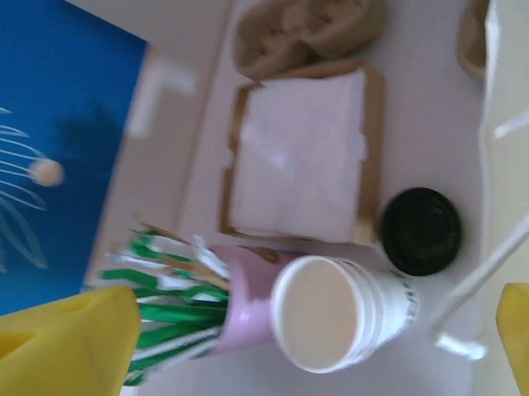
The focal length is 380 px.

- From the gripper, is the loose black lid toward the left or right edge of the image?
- right
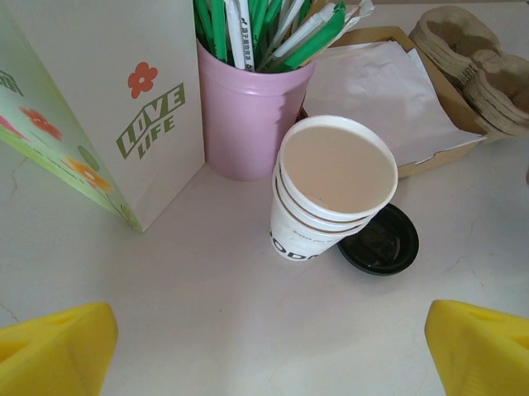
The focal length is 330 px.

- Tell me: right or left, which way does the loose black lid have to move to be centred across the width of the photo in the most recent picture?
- left
